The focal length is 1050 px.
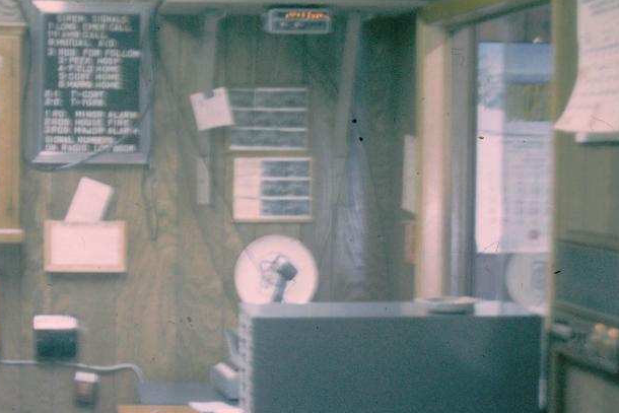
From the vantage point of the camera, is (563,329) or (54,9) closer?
(563,329)

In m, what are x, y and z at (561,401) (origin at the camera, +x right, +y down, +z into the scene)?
(0.54, 0.42, 2.25)

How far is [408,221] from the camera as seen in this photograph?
342cm

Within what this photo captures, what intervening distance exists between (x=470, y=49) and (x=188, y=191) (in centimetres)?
104

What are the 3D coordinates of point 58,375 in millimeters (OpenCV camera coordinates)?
(-836, 564, 3463)

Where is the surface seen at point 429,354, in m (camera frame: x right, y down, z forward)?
(0.25, 0.30, 2.16)

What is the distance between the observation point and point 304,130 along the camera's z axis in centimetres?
355

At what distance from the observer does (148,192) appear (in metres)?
3.48

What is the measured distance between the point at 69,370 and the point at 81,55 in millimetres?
1045

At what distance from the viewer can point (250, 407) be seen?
213 cm

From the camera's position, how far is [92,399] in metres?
3.45

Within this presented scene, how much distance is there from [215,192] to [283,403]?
4.91 ft

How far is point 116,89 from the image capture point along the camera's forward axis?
3450mm

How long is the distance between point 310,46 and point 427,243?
80 centimetres

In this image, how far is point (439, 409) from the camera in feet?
7.11

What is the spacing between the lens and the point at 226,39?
3499 mm

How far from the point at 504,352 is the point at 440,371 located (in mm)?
143

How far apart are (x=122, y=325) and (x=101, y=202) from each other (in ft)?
1.37

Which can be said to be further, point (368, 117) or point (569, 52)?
point (368, 117)

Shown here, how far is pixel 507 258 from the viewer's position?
3.49m
